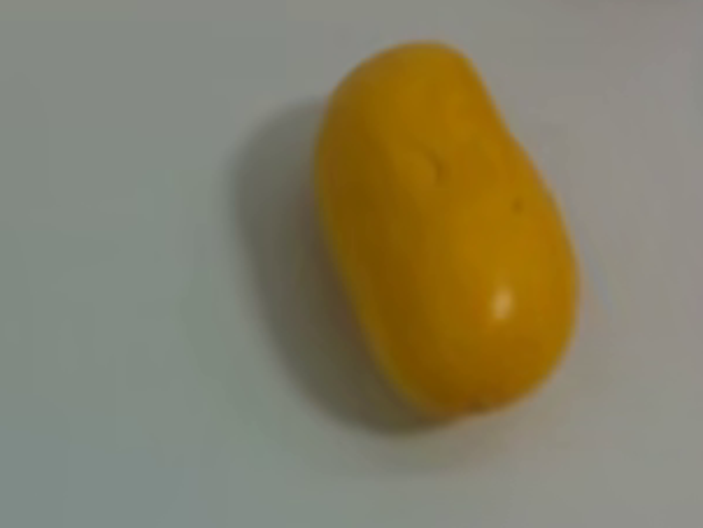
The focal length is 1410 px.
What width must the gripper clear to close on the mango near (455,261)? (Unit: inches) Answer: My estimate is 2.3 inches.
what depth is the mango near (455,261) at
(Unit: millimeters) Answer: 357 millimeters, roughly.
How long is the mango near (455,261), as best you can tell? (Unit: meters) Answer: Estimated 0.102 meters.
